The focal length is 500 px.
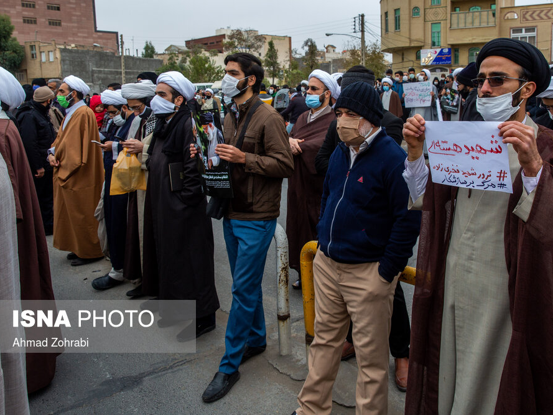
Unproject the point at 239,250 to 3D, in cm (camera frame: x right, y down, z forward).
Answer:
(-26, 30, 354)

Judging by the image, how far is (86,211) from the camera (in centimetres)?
639

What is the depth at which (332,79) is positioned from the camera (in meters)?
5.19

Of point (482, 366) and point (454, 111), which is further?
point (454, 111)

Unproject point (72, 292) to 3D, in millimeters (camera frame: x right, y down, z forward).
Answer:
(-2233, 934, 5554)

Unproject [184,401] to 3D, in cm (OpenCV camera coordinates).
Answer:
(-63, 132, 344)

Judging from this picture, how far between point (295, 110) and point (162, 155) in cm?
583

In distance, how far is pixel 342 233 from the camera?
2.73 metres

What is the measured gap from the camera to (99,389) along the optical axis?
12.0 ft

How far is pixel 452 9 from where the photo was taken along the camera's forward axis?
4902 centimetres

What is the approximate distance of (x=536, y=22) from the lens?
46.2m

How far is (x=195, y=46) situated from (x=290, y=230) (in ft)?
229

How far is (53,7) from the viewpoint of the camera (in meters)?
74.0

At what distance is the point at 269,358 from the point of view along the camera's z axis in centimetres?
392

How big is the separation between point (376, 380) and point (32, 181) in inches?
110

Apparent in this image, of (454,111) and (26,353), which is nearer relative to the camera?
(26,353)

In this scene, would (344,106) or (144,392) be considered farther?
(144,392)

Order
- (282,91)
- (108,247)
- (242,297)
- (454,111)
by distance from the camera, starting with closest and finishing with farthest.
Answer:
1. (242,297)
2. (108,247)
3. (454,111)
4. (282,91)

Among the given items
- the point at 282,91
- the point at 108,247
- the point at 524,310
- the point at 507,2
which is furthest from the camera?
the point at 507,2

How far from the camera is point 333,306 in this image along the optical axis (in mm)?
2867

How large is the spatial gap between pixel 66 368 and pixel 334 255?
251cm

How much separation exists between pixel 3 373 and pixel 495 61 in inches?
114

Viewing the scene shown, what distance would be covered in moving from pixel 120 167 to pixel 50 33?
79634mm
